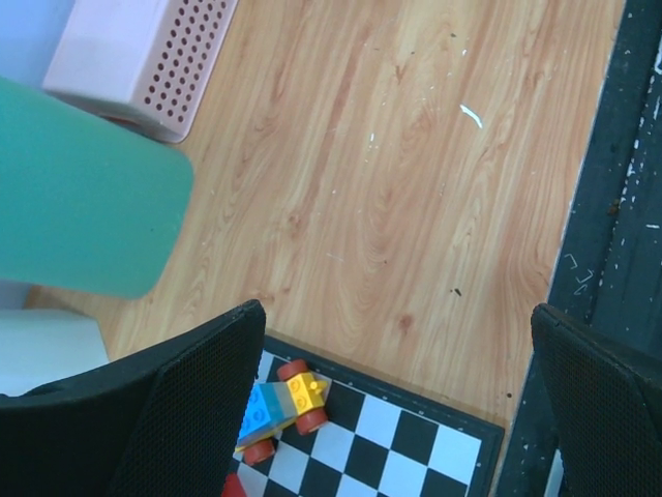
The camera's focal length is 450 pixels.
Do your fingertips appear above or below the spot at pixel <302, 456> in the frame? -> above
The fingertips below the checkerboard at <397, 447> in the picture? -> no
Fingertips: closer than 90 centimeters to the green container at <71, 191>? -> yes
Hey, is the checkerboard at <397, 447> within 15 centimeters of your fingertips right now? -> no
